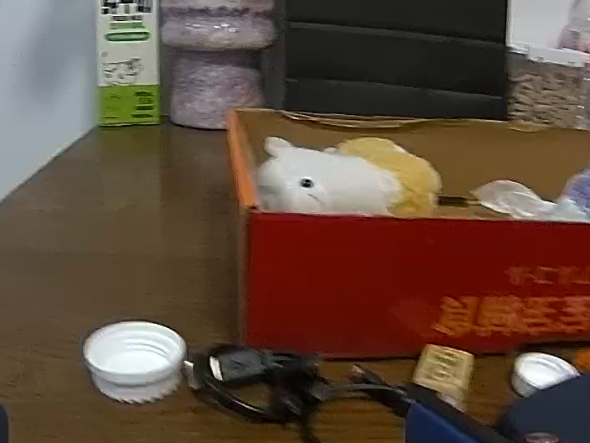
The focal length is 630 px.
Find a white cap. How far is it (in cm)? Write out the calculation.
Location: (134, 360)
Endpoints: (84, 362), (184, 362)
Apparent span = 184 - 84 = 100 px
Actual span ~ 4.2 cm
Depth = focal length * actual span / apparent span = 630 * 4.2 / 100 = 26.5 cm
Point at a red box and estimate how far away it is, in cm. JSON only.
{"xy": [499, 282], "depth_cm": 25.7}
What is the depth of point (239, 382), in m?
0.254
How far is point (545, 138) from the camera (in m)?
0.458
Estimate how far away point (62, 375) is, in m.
0.271
